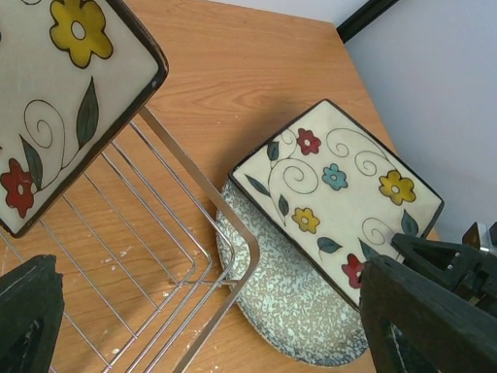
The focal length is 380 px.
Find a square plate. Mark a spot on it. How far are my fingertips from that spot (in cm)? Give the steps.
Where the fingertips would meet: at (211, 280), depth ~ 9.5 cm
Square plate: at (322, 179), depth ~ 48.0 cm
Ahead = object depth - fingertip depth = 48.0 - 9.5 = 38.5 cm
Right of the fingertips ~ 14.5 cm
Down from the fingertips ~ 1.3 cm
Distance = sqrt(ahead**2 + right**2 + down**2) = sqrt(38.5**2 + 14.5**2 + 1.3**2) = 41.2 cm
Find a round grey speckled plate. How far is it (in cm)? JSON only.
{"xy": [292, 307], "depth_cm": 43.7}
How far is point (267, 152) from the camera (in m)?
0.473
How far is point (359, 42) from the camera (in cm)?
82.6
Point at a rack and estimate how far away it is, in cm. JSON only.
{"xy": [144, 280], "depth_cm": 37.4}
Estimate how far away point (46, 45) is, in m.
0.236
